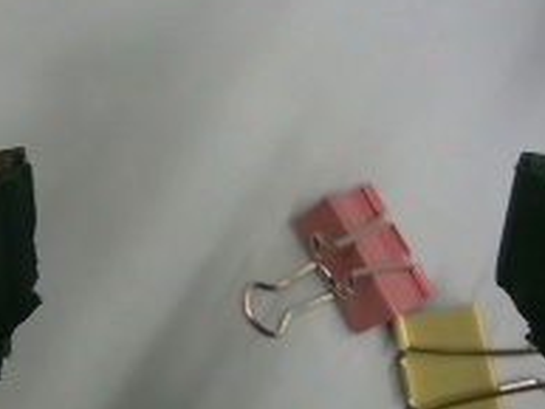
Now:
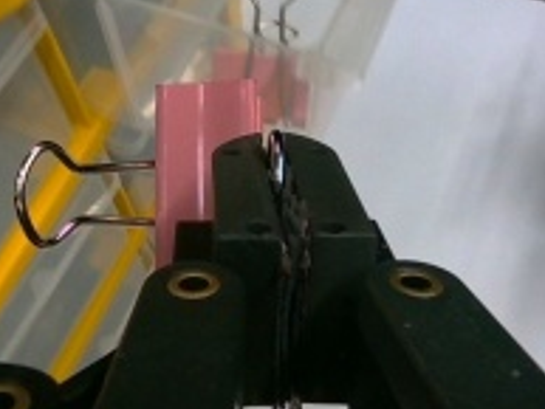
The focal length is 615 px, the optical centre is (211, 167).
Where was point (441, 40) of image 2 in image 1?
out of view
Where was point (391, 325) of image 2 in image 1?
on the gripper
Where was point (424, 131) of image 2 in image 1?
out of view
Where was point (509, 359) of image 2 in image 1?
on the gripper
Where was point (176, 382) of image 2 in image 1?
on the gripper
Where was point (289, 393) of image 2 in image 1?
on the gripper
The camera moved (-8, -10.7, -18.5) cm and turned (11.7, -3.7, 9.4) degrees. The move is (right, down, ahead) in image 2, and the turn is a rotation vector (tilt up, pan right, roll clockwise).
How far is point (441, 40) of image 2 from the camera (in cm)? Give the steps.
Match in image 1: out of view, so can't triangulate
Estimated depth ~ 52.7 cm
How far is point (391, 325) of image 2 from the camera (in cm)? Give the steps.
Match in image 1: it moves with the camera, so can't triangulate
Estimated depth ~ 6.8 cm
